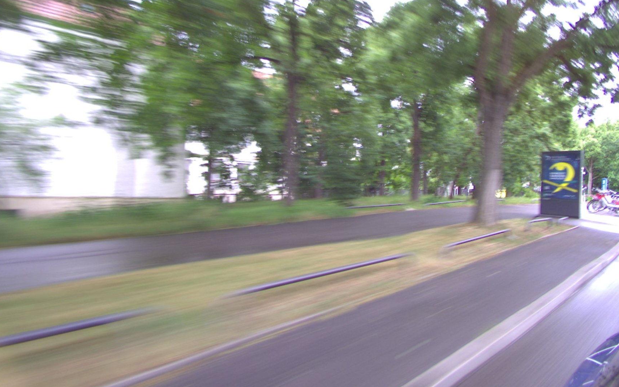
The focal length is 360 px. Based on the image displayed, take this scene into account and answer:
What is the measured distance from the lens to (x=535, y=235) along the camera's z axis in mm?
8376

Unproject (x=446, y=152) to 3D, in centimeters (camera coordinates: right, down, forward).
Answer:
(755, -217, 1968)

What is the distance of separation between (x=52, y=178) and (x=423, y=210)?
17624 mm

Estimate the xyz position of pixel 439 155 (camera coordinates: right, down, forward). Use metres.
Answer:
(6.81, -1.89, 18.65)

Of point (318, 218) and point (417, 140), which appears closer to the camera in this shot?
point (318, 218)

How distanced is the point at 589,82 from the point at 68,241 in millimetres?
15573

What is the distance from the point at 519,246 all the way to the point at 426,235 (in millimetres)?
1810

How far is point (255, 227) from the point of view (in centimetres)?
904

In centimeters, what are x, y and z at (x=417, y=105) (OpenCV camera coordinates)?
(548, -427, 1799)

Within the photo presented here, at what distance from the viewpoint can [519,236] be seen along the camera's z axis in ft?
26.3

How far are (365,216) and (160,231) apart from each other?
6018mm

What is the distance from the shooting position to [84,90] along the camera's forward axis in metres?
8.15

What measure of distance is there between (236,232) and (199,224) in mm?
1075

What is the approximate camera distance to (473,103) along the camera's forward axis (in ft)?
39.2

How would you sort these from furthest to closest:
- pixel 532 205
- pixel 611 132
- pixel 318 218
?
pixel 611 132 → pixel 532 205 → pixel 318 218

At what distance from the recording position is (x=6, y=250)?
6.19m

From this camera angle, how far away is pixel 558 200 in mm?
14369

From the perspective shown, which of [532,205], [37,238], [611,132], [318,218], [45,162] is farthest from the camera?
[611,132]

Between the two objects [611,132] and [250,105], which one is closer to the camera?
[250,105]

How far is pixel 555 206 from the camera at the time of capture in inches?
570

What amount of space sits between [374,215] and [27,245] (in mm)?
8950

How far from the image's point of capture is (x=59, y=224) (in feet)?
24.2
